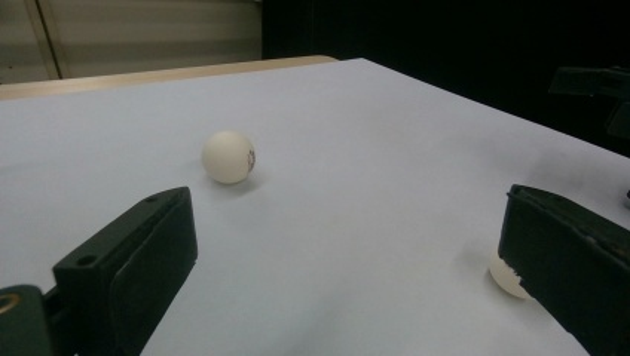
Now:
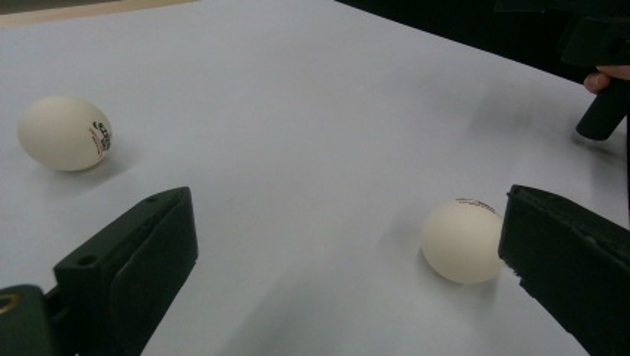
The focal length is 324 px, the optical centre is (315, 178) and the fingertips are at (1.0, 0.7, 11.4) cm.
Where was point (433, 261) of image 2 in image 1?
[498, 279]
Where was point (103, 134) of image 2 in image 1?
[253, 159]
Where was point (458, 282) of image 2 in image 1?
[520, 297]
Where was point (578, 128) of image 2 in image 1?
[627, 195]
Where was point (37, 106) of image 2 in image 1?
[216, 137]
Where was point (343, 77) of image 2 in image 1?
[416, 135]
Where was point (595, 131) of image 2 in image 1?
out of view
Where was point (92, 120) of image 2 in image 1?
[249, 149]
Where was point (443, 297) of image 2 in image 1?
[508, 309]
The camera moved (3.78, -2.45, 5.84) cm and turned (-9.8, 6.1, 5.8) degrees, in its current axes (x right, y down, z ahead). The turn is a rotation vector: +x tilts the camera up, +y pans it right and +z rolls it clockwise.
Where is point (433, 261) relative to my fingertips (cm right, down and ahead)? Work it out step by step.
Same point in image 1: (498, 279)
Lens distortion: small
Corrected for the turn = (498, 279) rotated by (9.8, -6.1, -5.8) degrees = (456, 202)
Disparity in y = 202 - 261 = -59 px
Pixels from centre = 202 - 178 = 24 px
Depth = (focal length · move down - pixels from centre · move ahead) / disparity = (324 · (-2.45) - 24 · 5.84) / (-59) = (-793.8 - 140.16) / (-59) = -933.96 / (-59) = 15.8 cm
Right of the camera = (x - centre x) · depth / focal length = (433 - 315) · 15.8 / 324 = 5.8 cm
Down from the camera = (y - centre y) · depth / focal length = (261 - 178) · 15.8 / 324 = 4.0 cm
From the fingertips = (right, down, depth) - fingertips = (5.8, 4.0, 15.8) - (1.0, 0.7, 11.4) = (4.8, 3.3, 4.4) cm
Between the fingers? no
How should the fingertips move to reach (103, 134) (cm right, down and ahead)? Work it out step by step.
Same point in image 1: (253, 159)
Lens distortion: small
Corrected for the turn = (253, 159) rotated by (9.8, -6.1, -5.8) degrees = (210, 110)
Disparity in x = 210 - 103 = 107 px
Pixels from centre = 210 - 315 = -105 px
Depth = (focal length · move right - pixels from centre · move ahead) / disparity = (324 · 3.78 - (-105) · 5.84) / 107 = (1224.72 - (-613.2)) / 107 = 1837.92 / 107 = 17.2 cm
Right of the camera = (x - centre x) · depth / focal length = (103 - 315) · 17.2 / 324 = -11.3 cm
Down from the camera = (y - centre y) · depth / focal length = (134 - 178) · 17.2 / 324 = -2.3 cm
From the fingertips = (right, down, depth) - fingertips = (-11.3, -2.3, 17.2) - (1.0, 0.7, 11.4) = (-12.3, -3.0, 5.8) cm
Between the fingers? no
